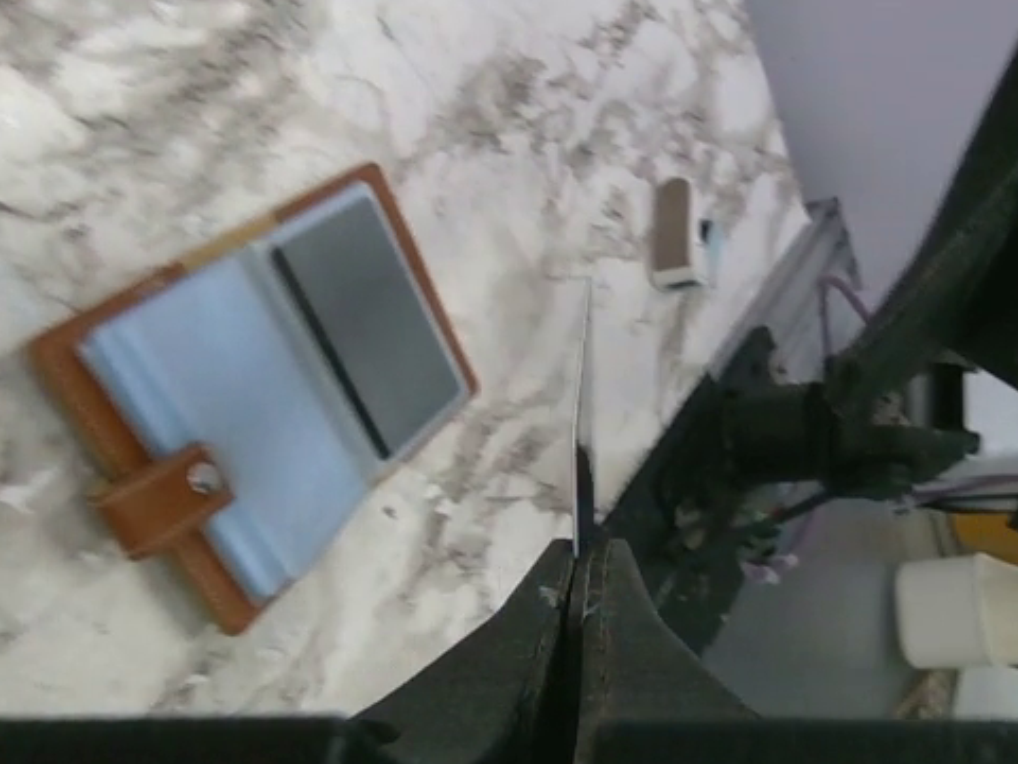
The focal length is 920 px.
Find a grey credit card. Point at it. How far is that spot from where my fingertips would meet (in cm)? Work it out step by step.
Where the fingertips would meet: pixel (580, 557), depth ≈ 14.9 cm
Grey credit card: pixel (338, 259), depth ≈ 32.7 cm
Forward = object depth - fingertip depth = 32.7 - 14.9 = 17.8 cm
Right of the fingertips ≈ -9.5 cm
Down from the fingertips ≈ -8.4 cm
Distance = √(forward² + right² + down²) = √(17.8² + (-9.5)² + (-8.4)²) = 21.9 cm
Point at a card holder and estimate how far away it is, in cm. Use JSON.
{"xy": [177, 504], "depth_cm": 25.4}
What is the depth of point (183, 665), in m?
0.279
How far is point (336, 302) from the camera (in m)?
0.325
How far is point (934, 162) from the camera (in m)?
0.748
